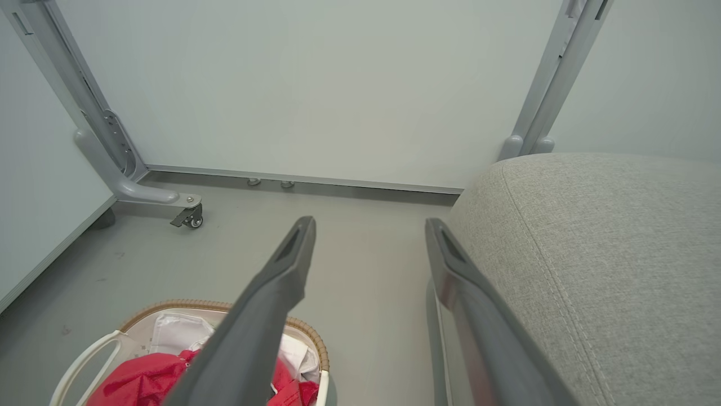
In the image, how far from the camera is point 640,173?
292 millimetres

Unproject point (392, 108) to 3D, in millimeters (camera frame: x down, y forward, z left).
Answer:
(-198, 587, -66)

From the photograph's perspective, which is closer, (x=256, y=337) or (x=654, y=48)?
(x=256, y=337)

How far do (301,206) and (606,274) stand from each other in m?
0.66

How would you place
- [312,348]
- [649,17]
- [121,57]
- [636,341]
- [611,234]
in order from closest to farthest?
1. [636,341]
2. [611,234]
3. [312,348]
4. [649,17]
5. [121,57]

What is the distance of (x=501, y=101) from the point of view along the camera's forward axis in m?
0.56

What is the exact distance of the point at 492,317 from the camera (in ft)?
0.22

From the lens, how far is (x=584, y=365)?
0.587 ft

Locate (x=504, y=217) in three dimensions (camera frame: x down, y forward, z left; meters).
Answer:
(0.017, 0.297, -0.155)

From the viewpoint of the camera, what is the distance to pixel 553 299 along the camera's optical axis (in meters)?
0.22

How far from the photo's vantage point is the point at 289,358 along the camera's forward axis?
0.36 m

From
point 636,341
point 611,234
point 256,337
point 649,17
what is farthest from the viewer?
point 649,17

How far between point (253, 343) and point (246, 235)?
66.7 centimetres

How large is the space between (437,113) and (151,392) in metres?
0.64

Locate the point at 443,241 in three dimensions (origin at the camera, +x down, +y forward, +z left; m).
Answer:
(0.013, 0.094, -0.028)

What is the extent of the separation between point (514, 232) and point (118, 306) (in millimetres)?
712

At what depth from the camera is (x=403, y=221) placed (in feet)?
2.37

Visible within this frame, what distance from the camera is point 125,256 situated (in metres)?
0.62

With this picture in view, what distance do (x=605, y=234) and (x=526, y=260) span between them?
6.8 centimetres

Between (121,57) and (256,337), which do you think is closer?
(256,337)

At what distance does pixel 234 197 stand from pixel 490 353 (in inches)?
32.30

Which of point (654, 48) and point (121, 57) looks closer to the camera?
point (654, 48)

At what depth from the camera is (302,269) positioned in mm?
90
